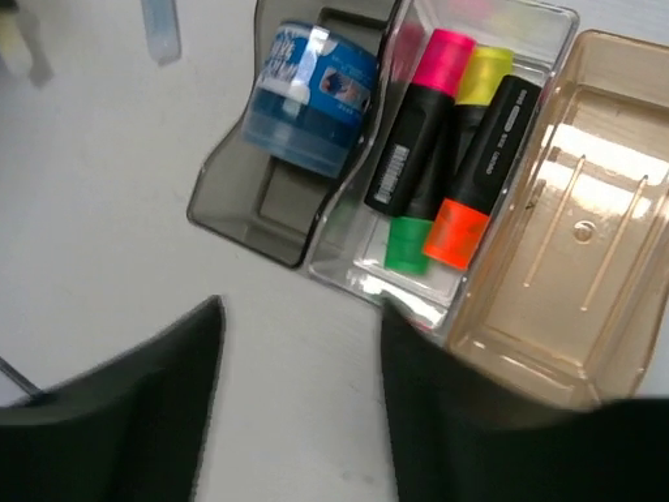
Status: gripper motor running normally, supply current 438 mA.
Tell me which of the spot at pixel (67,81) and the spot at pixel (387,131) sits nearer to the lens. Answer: the spot at pixel (387,131)
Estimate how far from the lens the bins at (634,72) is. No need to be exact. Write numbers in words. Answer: twenty-four centimetres
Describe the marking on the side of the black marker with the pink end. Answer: A white barcode label
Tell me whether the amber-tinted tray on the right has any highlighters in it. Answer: No, the amber-tinted tray is empty.
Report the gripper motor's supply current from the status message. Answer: The gripper motor's supply current is 438 mA.
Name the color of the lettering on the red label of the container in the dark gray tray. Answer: The label is actually blue, and its large lettering is white.
